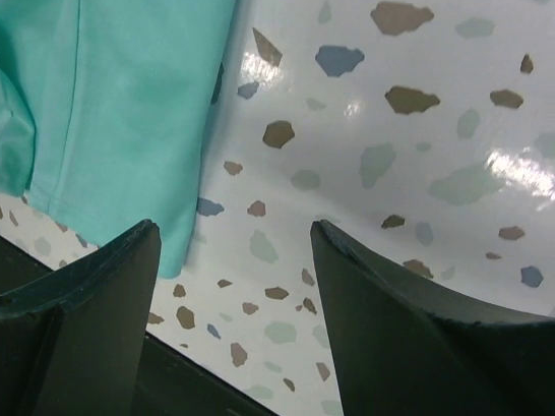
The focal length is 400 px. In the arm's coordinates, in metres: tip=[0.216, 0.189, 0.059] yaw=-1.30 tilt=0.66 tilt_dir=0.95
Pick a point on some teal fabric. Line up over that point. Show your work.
Teal fabric: at (63, 49)
Going straight down, the gripper lands at: (281, 182)
Gap right in the picture ≈ -0.123 m
Gap up in the picture ≈ 0.058 m
Picture right, in the arm's axes = (cos(yaw), sin(yaw)) = (cos(-1.30), sin(-1.30)) = (0.267, -0.964)
Picture up, in the arm's axes = (-sin(yaw), cos(yaw)) = (0.964, 0.267)
Move = gap right · picture right + gap up · picture up = -0.123 · (0.267, -0.964) + 0.058 · (0.964, 0.267) = (0.023, 0.134) m
Target = tip + move = (0.216, 0.189) + (0.023, 0.134) = (0.239, 0.323) m
Distance to move = √(0.023² + 0.134²) = 0.136 m
Lined up before moving (within 0.02 m)? 0.136 ≥ 0.02, so no
